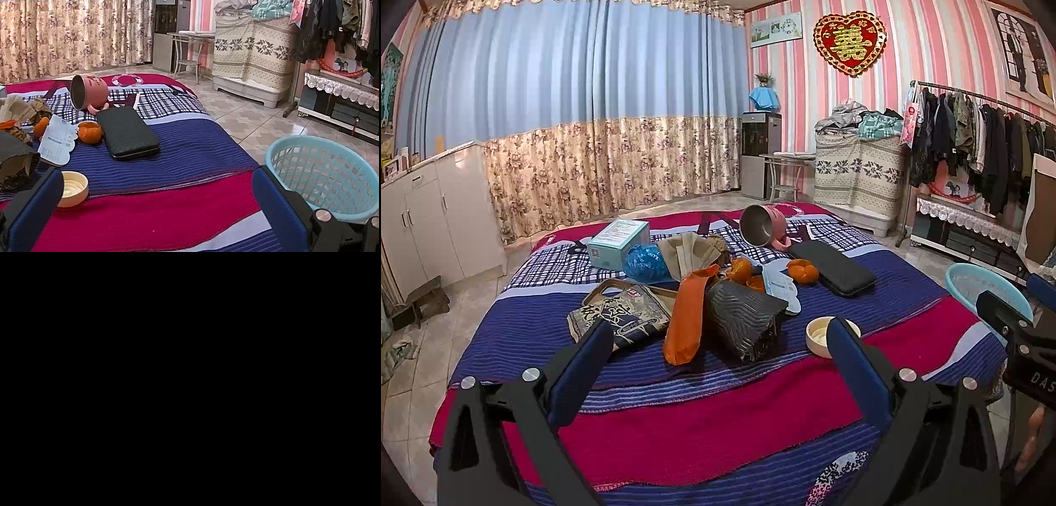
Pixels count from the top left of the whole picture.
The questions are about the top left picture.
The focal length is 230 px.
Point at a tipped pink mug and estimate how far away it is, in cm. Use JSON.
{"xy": [89, 92], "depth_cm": 46.2}
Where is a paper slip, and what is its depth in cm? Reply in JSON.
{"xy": [57, 140], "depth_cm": 33.7}
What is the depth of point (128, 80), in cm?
63.8
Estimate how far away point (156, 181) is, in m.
0.289
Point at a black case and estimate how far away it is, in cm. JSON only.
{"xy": [126, 133], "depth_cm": 38.3}
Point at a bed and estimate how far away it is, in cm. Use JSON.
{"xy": [156, 227], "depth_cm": 22.1}
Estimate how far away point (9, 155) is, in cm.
23.6
